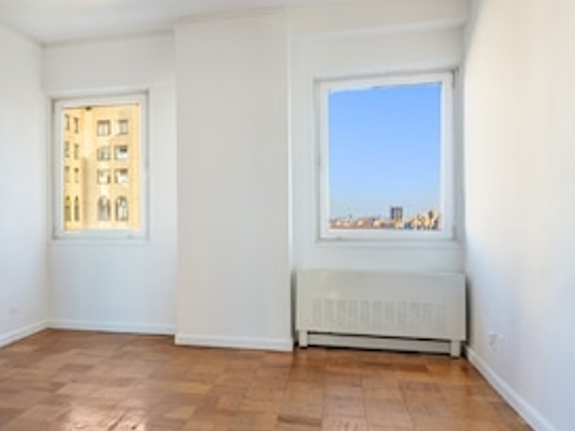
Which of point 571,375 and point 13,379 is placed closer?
point 571,375

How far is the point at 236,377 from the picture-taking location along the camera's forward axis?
12.3 feet

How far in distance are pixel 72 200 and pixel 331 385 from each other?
308cm

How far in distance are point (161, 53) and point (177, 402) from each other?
10.5 ft

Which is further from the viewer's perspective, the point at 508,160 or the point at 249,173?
the point at 249,173

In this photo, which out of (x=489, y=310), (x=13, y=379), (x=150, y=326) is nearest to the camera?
(x=13, y=379)

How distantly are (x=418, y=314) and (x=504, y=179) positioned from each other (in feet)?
4.51

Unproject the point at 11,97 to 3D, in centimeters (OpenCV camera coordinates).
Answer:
(-246, -106, 436)

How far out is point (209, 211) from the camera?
4.57m

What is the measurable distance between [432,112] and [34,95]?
3594 millimetres

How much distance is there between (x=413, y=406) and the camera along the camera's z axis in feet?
11.1

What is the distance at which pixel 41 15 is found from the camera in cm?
415

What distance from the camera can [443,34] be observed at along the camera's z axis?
4.80m

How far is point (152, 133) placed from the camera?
4976mm

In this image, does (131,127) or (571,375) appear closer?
(571,375)

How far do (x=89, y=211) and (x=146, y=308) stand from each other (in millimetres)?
1141

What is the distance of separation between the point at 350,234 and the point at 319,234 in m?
0.27

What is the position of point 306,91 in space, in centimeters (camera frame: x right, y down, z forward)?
(10, -110, 496)

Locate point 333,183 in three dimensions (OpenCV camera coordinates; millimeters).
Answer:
(340, -283, 5055)

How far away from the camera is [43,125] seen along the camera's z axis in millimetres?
4914

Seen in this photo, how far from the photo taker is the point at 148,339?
4.74m

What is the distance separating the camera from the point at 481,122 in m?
4.28

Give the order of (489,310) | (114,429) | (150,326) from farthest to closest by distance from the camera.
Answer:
(150,326) > (489,310) > (114,429)
